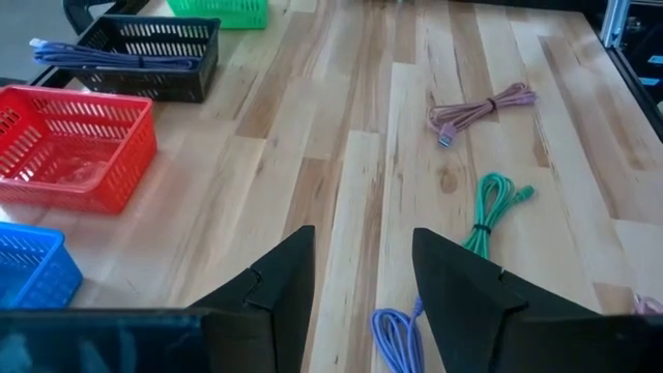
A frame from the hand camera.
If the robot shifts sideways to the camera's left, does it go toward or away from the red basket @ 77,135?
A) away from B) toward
B)
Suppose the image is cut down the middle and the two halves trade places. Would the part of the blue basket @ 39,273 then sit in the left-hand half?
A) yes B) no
B)
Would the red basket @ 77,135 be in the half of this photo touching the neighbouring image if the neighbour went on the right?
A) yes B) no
B)
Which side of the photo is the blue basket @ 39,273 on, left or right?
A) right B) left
B)
